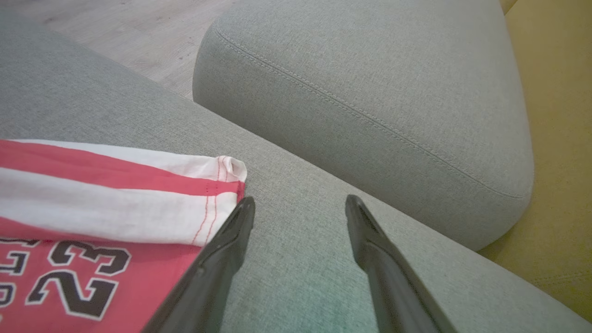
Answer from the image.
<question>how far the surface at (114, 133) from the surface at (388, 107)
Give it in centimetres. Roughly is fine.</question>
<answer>29 centimetres.</answer>
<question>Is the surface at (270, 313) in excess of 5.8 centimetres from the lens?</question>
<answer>Yes.</answer>
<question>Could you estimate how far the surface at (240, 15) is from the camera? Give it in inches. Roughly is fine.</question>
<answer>13 inches.</answer>
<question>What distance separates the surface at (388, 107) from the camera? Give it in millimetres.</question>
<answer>291 millimetres.</answer>
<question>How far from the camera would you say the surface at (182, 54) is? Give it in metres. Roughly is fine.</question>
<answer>0.78 metres.</answer>
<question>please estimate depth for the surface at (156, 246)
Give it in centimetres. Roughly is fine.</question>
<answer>11 centimetres.</answer>
